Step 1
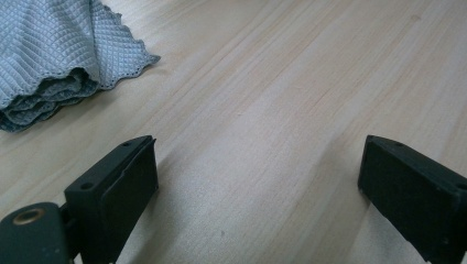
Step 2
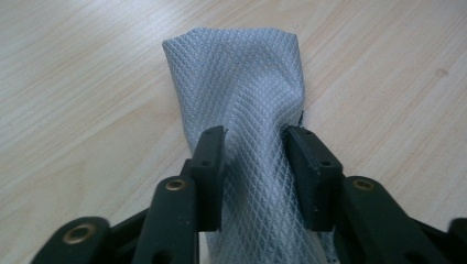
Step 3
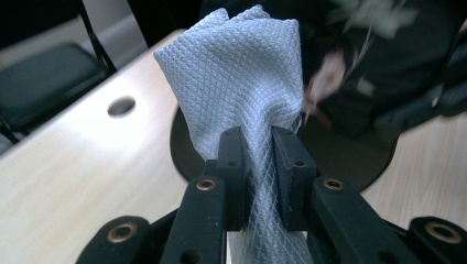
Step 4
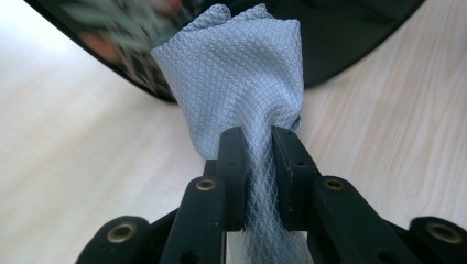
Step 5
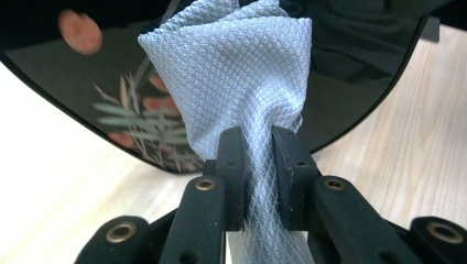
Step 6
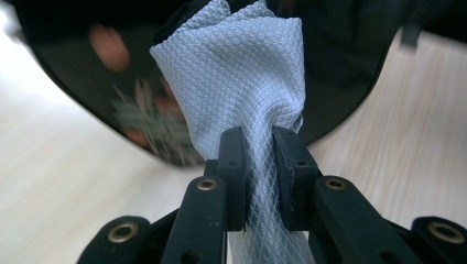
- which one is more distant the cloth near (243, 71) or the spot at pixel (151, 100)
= spot at pixel (151, 100)
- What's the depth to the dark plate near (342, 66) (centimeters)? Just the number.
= 15
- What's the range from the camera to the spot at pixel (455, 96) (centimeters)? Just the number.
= 25
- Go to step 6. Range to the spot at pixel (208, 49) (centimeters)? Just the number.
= 9
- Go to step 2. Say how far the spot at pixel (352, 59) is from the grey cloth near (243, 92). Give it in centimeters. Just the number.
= 8
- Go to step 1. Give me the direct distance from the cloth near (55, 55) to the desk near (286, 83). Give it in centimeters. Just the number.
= 11
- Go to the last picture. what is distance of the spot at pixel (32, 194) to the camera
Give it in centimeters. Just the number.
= 19
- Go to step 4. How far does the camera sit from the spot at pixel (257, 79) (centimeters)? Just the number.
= 9
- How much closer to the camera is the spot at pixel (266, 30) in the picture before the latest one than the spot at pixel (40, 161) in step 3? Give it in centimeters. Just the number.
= 27
